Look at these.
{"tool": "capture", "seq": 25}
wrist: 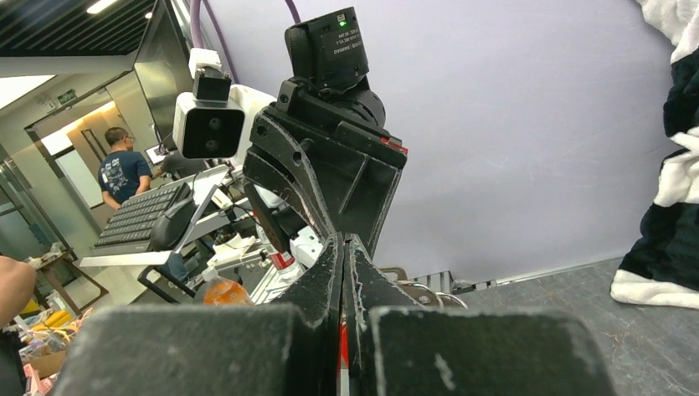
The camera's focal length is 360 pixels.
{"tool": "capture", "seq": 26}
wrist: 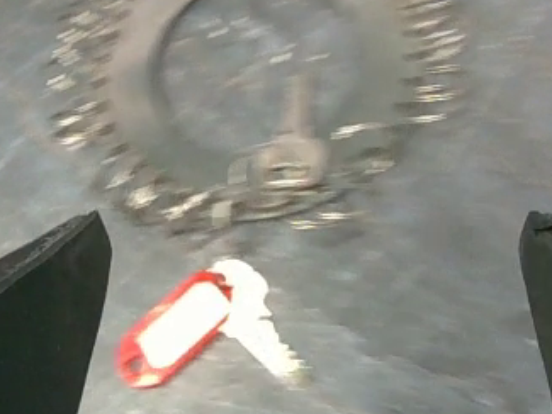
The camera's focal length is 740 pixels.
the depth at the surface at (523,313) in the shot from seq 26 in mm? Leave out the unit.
244
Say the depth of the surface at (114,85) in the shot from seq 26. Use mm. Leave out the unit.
308
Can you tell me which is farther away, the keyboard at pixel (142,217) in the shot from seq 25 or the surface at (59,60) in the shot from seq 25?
surface at (59,60) in the shot from seq 25
